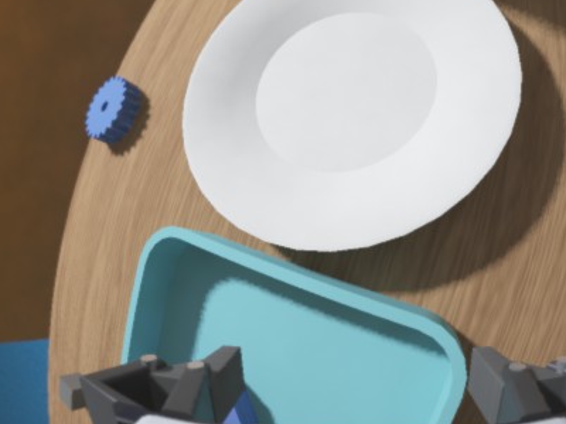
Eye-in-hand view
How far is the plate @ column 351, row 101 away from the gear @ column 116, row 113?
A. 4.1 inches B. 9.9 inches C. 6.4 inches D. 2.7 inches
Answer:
C. 6.4 inches
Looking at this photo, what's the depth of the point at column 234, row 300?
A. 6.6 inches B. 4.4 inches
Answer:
A. 6.6 inches
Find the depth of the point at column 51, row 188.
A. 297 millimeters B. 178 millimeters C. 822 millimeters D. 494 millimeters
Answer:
D. 494 millimeters
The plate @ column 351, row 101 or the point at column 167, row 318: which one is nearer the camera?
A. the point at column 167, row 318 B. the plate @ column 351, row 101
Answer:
B. the plate @ column 351, row 101
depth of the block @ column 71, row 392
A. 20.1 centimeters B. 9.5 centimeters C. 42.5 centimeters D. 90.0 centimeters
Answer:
A. 20.1 centimeters
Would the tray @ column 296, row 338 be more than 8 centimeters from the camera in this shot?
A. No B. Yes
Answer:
B. Yes
